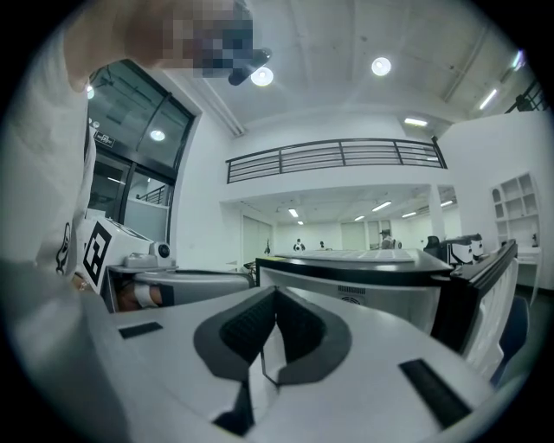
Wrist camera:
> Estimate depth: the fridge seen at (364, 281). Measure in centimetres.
It's roughly 16.4 cm from the lens.
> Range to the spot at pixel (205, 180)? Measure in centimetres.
276.4 cm from the camera.
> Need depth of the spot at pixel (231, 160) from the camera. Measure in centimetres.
The spot at pixel (231, 160) sits about 346.5 cm away.
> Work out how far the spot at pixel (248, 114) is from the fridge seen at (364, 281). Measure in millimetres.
Somewhere around 4567 mm.
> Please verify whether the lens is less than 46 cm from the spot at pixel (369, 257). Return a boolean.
True
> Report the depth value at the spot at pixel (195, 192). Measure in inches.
About 97.9 in from the camera.
